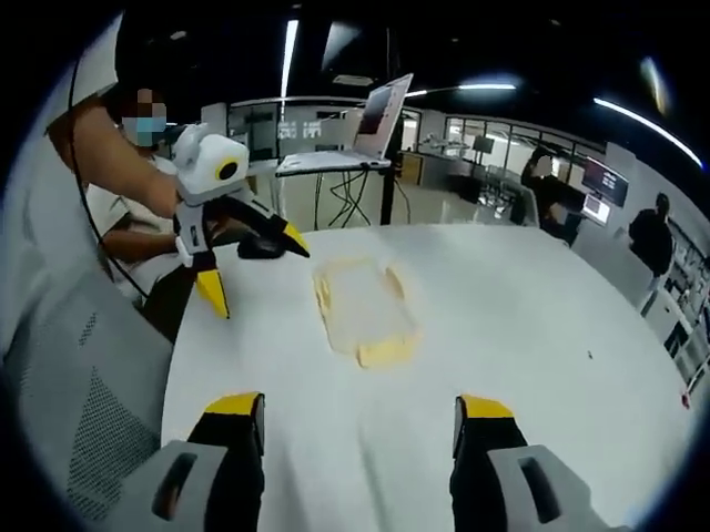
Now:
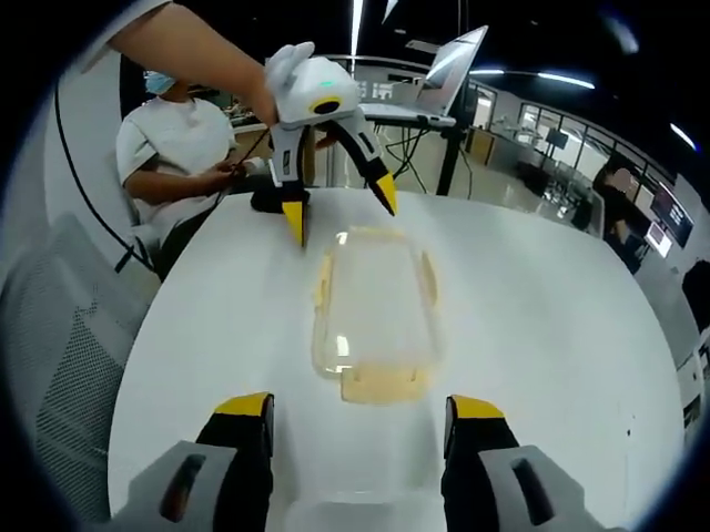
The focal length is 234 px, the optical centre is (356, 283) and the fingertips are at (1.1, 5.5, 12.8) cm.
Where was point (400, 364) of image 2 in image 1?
[392, 340]
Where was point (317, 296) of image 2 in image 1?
[322, 307]
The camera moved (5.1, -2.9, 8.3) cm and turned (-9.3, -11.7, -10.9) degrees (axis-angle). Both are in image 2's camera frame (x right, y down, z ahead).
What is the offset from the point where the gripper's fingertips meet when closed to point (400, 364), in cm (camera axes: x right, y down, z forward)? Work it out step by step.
Match in image 1: (392, 340)
Lens distortion: small
Corrected for the turn = (392, 340) rotated by (9.3, 11.7, 10.9) degrees = (433, 313)
Shift in y = 313 - 364 = -51 px
Pixels from centre = 313 - 283 = 30 px
Depth = (focal length × move down - pixels from centre × move ahead) / shift = (234 × (-2.9) - 30 × 8.3) / (-51) = (-678.6 - 249) / (-51) = -927.6 / (-51) = 18.2 cm
Right of the camera ≈ 3.6 cm
Down from the camera ≈ 6.6 cm
From the fingertips = (right, down, depth) - fingertips = (3.6, 6.6, 18.2) - (1.1, 5.5, 12.8) = (2.5, 1.1, 5.4) cm
Between the fingers? no
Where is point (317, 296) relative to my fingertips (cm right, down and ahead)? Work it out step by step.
Match in image 1: (322, 307)
Lens distortion: small
Corrected for the turn = (322, 307) rotated by (9.3, 11.7, 10.9) degrees = (370, 267)
Shift in x = 370 - 317 = 53 px
Pixels from centre = 370 - 356 = 14 px
Depth = (focal length × move right - pixels from centre × move ahead) / shift = (234 × 5.1 - 14 × 8.3) / 53 = (1193.4 - 116.2) / 53 = 1077.2 / 53 = 20.3 cm
Right of the camera = (x - centre x) × depth / focal length = (317 - 356) × 20.3 / 234 = -3.4 cm
Down from the camera = (y - centre y) × depth / focal length = (296 - 283) × 20.3 / 234 = 1.1 cm
From the fingertips = (right, down, depth) - fingertips = (-3.4, 1.1, 20.3) - (1.1, 5.5, 12.8) = (-4.5, -4.4, 7.5) cm
Between the fingers? no
